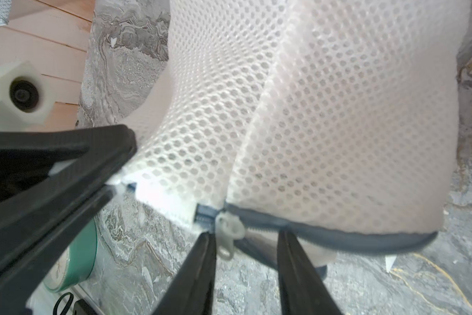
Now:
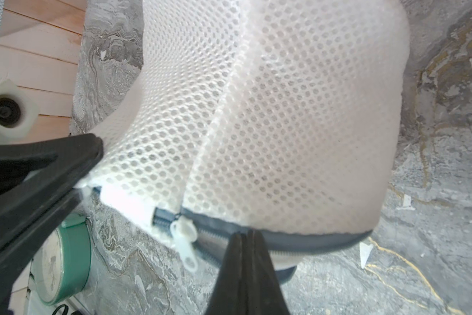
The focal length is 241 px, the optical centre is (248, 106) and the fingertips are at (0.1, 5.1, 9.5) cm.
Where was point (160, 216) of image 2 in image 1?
[202, 213]
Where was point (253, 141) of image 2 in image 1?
[302, 129]
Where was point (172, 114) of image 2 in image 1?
[213, 101]
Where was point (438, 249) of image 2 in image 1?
out of view
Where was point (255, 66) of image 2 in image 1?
[304, 43]
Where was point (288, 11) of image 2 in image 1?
out of view
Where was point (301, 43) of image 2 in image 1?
[356, 15]
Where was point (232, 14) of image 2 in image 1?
out of view
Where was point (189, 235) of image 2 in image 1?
[235, 232]
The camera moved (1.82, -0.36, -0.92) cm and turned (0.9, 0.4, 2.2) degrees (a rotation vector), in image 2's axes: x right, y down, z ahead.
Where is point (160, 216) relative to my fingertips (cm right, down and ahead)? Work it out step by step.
Match in image 1: (202, 213)
Lens distortion: small
Corrected for the turn = (202, 213) rotated by (-0.9, -0.4, -2.2) degrees = (204, 219)
Shift in x = 204 - 160 = 44 px
Pixels from centre = 204 - 248 = -44 px
Depth = (focal length × move right - pixels from centre × move ahead) / shift = (241 × 1.82 - (-44) × (-0.92)) / 44 = (438.62 - 40.48) / 44 = 398.14 / 44 = 9.0 cm
Right of the camera ≈ -3.3 cm
Down from the camera ≈ 3.8 cm
Offset = (right, down, depth) - fingertips = (-3.3, 3.8, 9.0) - (0.1, 5.1, 9.5) = (-3.4, -1.3, -0.5) cm
Between the fingers? maybe
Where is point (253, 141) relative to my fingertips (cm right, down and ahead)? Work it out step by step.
Match in image 1: (302, 129)
Lens distortion: small
Corrected for the turn = (302, 129) rotated by (-0.9, -0.4, -2.2) degrees = (301, 131)
Shift in x = 301 - 253 = 48 px
Pixels from centre = 301 - 248 = 53 px
Depth = (focal length × move right - pixels from centre × move ahead) / shift = (241 × 1.82 - 53 × (-0.92)) / 48 = (438.62 - (-48.76)) / 48 = 487.38 / 48 = 10.2 cm
Right of the camera = (x - centre x) × depth / focal length = (253 - 248) × 10.2 / 241 = 0.2 cm
Down from the camera = (y - centre y) × depth / focal length = (141 - 106) × 10.2 / 241 = 1.5 cm
Offset = (right, down, depth) - fingertips = (0.2, 1.5, 10.2) - (0.1, 5.1, 9.5) = (0.1, -3.6, 0.7) cm
Between the fingers? no
